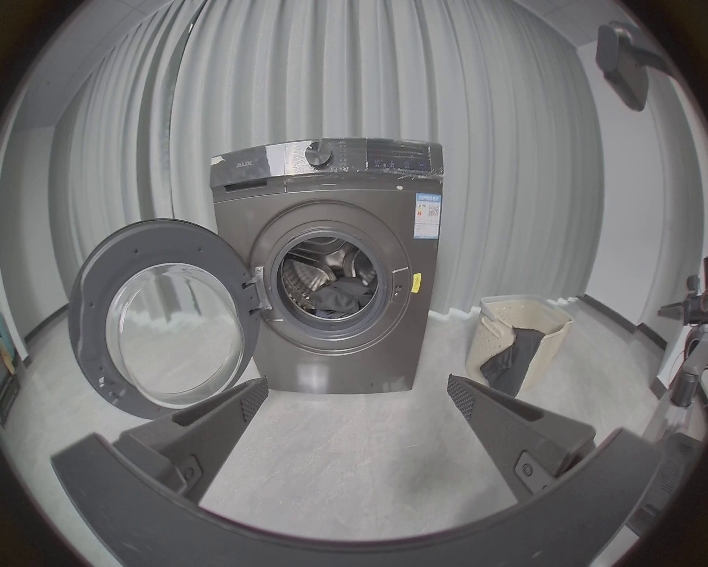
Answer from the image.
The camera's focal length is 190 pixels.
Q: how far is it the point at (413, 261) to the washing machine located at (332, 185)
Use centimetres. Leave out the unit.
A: 27.4
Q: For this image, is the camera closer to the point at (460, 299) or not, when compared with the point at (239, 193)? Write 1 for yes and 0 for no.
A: 0
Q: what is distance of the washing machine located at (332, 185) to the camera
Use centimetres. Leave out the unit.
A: 40.7
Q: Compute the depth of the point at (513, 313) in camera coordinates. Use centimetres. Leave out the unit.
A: 71.2
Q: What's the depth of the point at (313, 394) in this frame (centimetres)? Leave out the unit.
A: 69.1
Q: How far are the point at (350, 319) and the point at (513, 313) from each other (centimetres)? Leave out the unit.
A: 74.7
